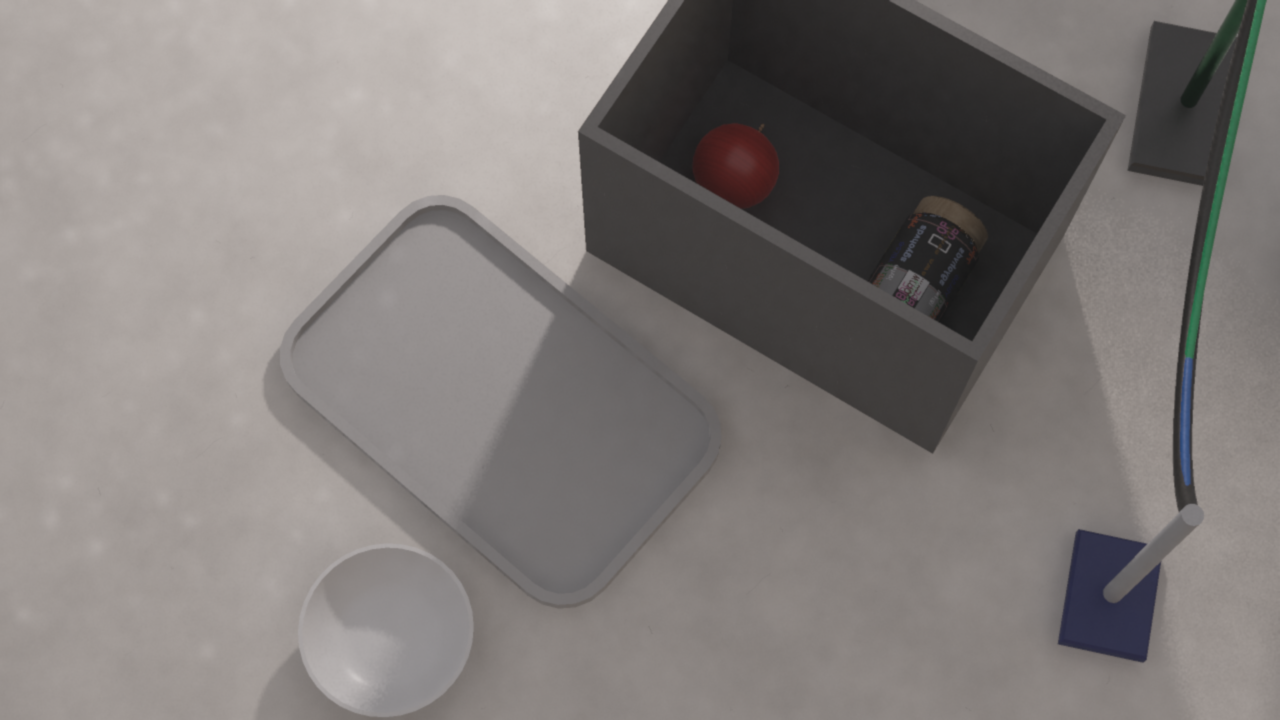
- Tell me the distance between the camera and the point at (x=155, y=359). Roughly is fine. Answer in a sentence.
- I'd say 1.6 metres.
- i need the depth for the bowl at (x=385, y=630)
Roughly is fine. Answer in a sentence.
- I'd say 1.5 metres.
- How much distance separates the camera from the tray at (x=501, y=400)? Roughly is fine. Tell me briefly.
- Close to 1.6 metres.
